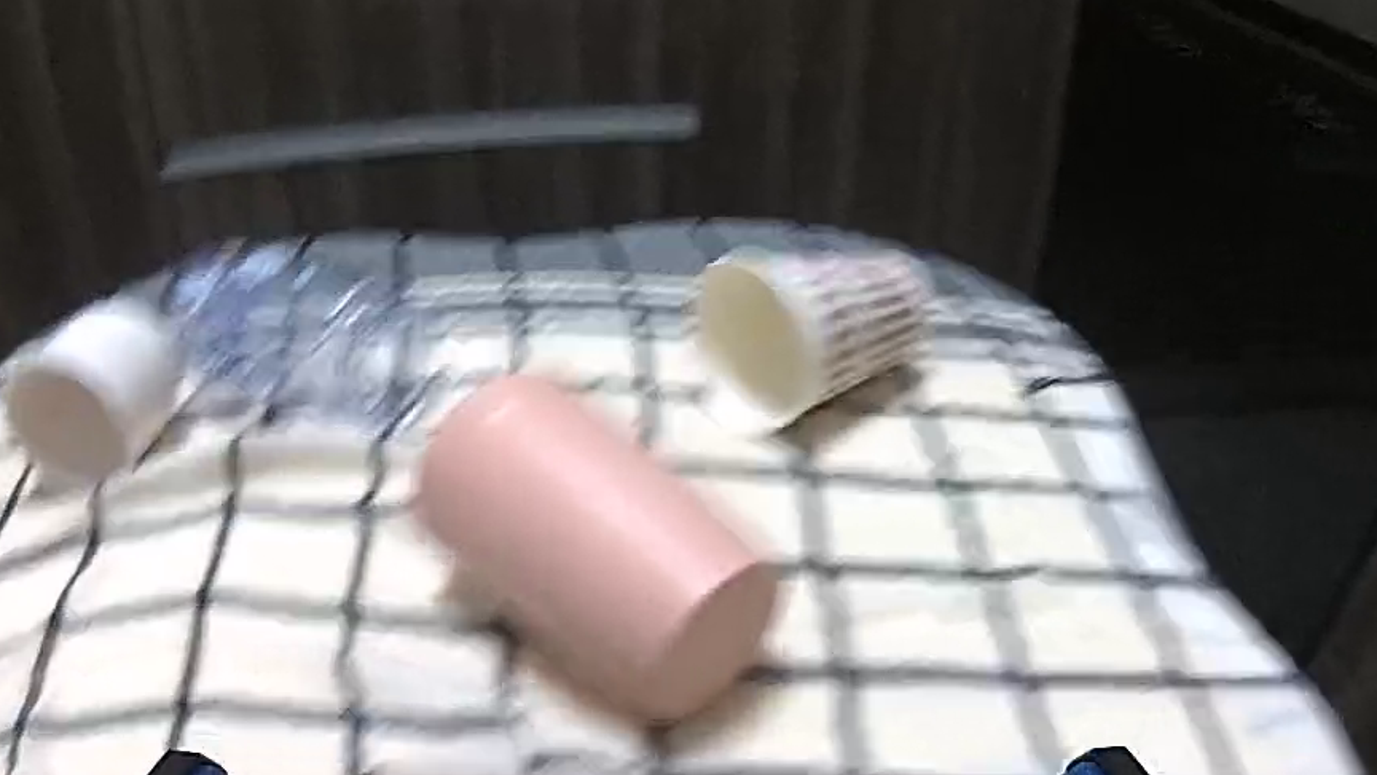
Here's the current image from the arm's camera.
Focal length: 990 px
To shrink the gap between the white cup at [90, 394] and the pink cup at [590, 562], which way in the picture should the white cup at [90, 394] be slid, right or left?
right
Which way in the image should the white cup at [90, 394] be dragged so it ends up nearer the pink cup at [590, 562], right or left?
right
